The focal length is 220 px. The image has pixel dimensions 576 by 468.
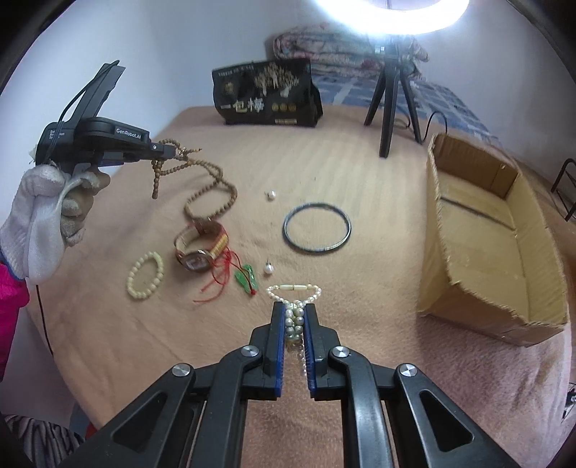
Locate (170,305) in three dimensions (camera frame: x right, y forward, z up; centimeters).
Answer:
(-12.0, 19.5, -5.6)

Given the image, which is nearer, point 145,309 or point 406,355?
point 406,355

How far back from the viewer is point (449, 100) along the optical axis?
642mm

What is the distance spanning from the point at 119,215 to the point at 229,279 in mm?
277

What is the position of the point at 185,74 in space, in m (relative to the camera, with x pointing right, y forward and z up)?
(-0.342, 0.492, 0.575)

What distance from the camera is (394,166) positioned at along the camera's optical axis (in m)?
0.291

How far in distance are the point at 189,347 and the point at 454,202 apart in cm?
34.3

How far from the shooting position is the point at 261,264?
0.696ft

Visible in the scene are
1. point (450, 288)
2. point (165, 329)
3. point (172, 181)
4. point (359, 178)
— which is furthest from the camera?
point (172, 181)

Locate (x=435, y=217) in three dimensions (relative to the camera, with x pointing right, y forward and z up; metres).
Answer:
(0.120, 0.153, 0.027)

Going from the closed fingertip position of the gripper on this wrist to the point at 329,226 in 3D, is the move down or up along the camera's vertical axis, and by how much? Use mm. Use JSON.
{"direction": "up", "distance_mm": 62}

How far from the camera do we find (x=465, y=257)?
0.179 meters

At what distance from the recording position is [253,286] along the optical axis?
0.198m

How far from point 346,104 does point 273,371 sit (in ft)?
2.130

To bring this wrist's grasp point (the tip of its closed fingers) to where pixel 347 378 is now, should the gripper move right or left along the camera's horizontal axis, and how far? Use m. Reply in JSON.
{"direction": "right", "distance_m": 0.018}

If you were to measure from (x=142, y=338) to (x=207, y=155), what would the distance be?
328mm

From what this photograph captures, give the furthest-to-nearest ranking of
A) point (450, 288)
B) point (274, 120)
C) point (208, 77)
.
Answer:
point (208, 77) > point (274, 120) > point (450, 288)

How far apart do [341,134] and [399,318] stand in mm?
335

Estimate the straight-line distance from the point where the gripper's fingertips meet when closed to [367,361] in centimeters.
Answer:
6.6

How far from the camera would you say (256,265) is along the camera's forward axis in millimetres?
212

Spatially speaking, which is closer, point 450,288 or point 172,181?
point 450,288

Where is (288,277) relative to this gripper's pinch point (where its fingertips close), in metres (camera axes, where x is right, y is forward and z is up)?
(-0.002, 0.072, 0.012)

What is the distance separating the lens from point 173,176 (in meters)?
0.339

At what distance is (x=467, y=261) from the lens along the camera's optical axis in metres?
0.176

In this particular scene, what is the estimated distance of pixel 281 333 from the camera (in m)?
0.089

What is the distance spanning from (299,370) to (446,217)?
0.752 ft
